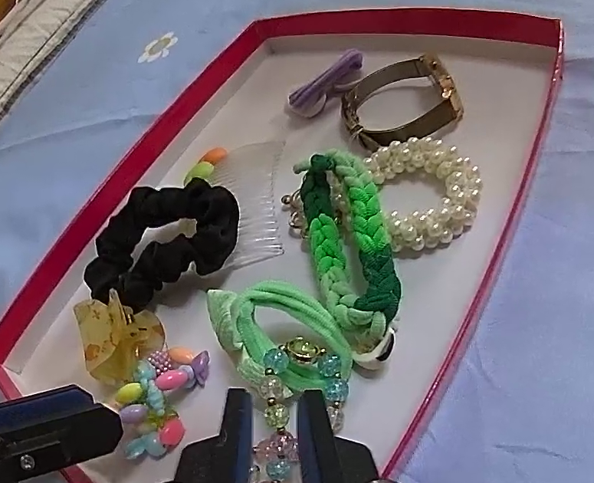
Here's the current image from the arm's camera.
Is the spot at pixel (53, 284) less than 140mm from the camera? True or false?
False.
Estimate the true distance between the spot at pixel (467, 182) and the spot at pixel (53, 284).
217mm.
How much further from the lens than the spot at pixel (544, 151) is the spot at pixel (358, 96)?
61mm.
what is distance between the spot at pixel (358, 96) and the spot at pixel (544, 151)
104mm.
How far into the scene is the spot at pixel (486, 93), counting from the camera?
216mm.
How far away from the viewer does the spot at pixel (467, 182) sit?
178mm.
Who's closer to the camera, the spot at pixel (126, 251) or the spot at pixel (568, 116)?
The spot at pixel (568, 116).
